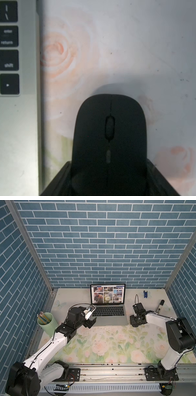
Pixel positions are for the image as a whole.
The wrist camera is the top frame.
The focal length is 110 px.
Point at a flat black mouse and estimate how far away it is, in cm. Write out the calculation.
Position in the image: (109, 127)
Endpoints: (73, 144), (146, 144)
Size in pixels = 146 - 73 = 73 px
Actual size: about 5.1 cm
Distance from the camera = focal length * actual size / size in pixels = 110 * 5.1 / 73 = 7.7 cm
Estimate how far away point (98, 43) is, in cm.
10.1
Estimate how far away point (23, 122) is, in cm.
9.8
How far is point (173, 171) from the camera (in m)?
0.104
